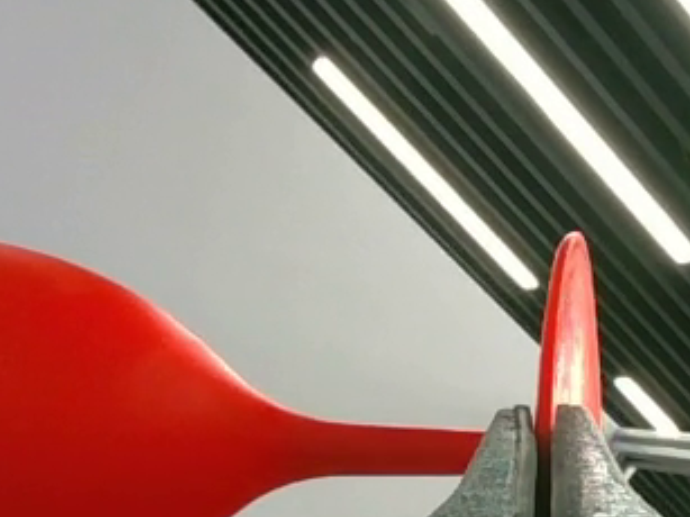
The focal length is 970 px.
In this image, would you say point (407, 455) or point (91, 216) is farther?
point (91, 216)

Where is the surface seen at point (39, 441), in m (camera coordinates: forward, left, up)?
(0.172, 0.048, -0.030)

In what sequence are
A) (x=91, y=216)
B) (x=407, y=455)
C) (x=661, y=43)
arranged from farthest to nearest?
(x=661, y=43), (x=91, y=216), (x=407, y=455)

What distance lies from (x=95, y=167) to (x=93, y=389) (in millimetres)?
751

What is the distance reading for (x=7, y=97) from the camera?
89.2 cm

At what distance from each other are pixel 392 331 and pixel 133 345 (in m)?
0.781

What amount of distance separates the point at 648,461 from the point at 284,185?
445 mm

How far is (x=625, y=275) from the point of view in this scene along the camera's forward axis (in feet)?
9.831

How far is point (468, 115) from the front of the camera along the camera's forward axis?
3.002 m

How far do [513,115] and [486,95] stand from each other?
0.333 feet

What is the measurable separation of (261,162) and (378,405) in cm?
25.3

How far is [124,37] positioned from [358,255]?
0.280 metres

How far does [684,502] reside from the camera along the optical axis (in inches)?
161.97

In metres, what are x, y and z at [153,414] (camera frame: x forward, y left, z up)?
(0.176, 0.031, -0.027)

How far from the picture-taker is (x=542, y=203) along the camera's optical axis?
9.935ft

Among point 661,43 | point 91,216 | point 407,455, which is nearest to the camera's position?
point 407,455

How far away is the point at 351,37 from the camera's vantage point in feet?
10.309

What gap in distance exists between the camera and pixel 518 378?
98.9 centimetres

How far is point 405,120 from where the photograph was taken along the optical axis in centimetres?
326.7

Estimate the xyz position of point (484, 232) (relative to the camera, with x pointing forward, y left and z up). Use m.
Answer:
(3.394, -0.493, 0.091)

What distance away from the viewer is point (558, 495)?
101mm

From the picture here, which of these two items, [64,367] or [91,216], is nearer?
[64,367]
